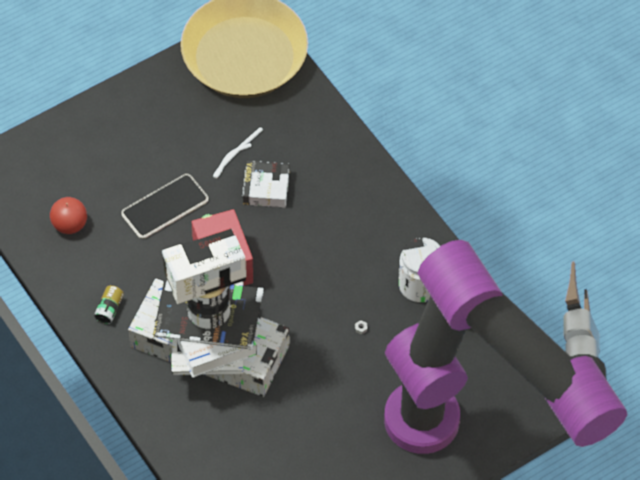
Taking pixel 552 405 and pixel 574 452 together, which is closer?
pixel 552 405

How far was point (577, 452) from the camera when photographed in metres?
5.547

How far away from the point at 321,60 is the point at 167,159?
1277mm

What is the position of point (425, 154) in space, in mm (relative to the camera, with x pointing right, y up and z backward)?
(239, 194, -5954)

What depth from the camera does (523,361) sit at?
13.804ft

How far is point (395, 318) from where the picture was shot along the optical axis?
4.697 meters

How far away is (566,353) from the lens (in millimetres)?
4230

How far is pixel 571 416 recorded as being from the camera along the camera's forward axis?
4.188 meters

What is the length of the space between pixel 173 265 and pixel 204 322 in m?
0.168

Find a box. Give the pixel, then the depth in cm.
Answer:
(204,265), 439.4 cm

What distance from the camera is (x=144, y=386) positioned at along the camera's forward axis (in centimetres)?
462.0

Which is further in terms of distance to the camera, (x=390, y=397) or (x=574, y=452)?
(x=574, y=452)

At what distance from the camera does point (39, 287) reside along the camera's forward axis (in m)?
4.728

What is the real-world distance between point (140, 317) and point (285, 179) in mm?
406

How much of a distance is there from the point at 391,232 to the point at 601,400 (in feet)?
2.441

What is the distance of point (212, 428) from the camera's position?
4.575 meters

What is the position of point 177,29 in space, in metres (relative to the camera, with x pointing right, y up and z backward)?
(-0.333, 0.492, -6.141)
